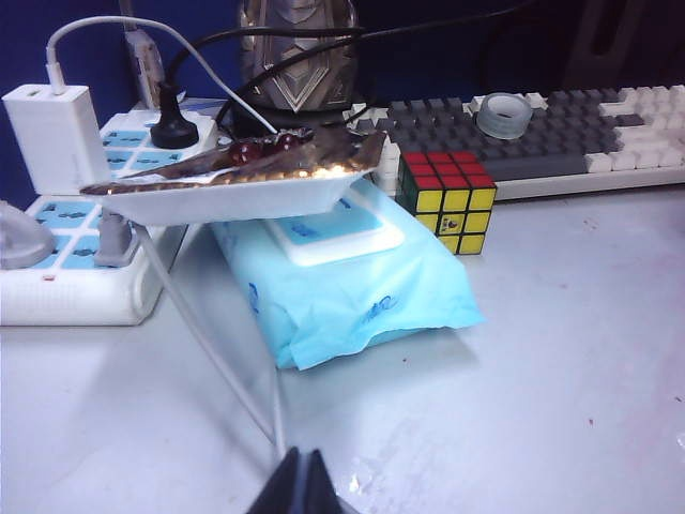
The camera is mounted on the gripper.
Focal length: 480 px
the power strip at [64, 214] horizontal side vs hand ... left
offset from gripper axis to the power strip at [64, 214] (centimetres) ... left 18; down 5
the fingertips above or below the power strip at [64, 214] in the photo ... below
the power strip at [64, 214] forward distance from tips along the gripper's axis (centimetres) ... 23
